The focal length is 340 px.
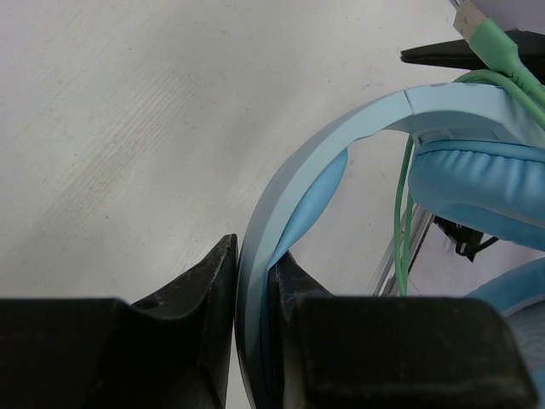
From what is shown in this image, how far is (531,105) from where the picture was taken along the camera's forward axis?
12.2 cm

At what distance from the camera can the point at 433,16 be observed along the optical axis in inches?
19.24

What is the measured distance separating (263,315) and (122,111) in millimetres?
260

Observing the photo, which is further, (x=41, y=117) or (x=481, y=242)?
(x=481, y=242)

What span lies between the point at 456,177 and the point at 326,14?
13.72 inches

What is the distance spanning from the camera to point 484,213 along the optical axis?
5.56 inches

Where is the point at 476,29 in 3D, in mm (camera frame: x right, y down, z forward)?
(82, -69, 128)

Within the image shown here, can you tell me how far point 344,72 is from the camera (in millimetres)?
411

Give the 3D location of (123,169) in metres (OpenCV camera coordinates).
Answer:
(-0.127, -0.034, 0.298)

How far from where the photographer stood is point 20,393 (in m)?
0.029

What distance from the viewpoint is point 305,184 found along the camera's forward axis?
0.114 m

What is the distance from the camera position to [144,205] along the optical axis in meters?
0.304

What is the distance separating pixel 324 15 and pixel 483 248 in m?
0.407

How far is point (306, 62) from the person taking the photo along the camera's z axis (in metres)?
0.388

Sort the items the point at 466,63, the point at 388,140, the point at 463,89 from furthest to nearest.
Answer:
the point at 388,140, the point at 466,63, the point at 463,89

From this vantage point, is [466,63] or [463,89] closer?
[463,89]

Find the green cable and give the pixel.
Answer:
[398, 221]

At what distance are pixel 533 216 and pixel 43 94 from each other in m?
0.335
